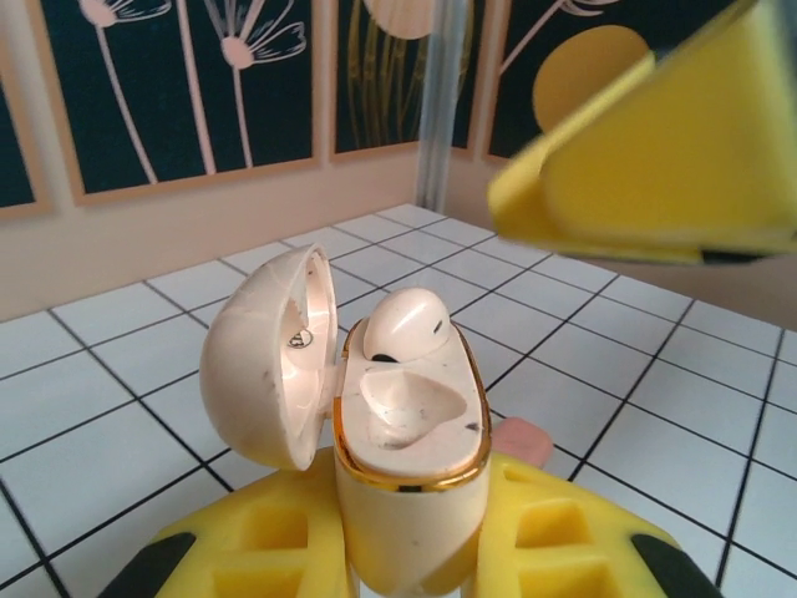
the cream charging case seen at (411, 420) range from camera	2.8 inches.
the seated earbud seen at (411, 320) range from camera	3.3 inches.
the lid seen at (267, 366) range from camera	2.3 inches.
